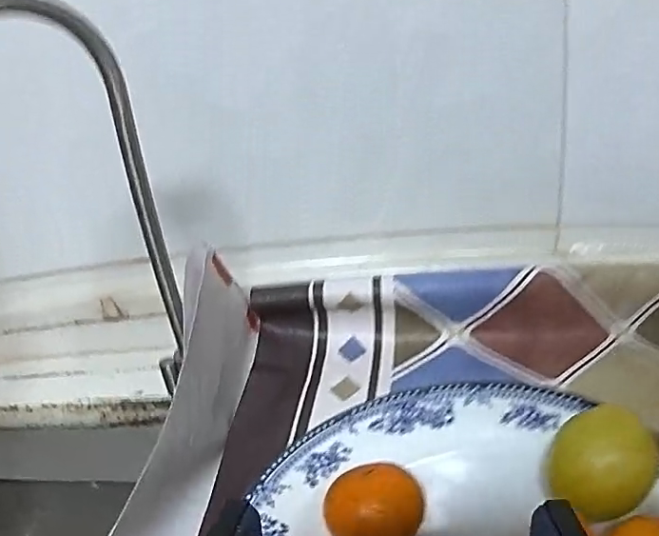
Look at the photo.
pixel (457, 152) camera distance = 34.5 centimeters
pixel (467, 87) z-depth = 32.6 centimeters
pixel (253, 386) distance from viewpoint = 34.2 centimeters
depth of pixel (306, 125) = 34.5 centimeters
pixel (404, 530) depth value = 21.3 centimeters
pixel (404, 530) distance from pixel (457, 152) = 22.3 centimeters
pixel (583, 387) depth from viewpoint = 30.6 centimeters
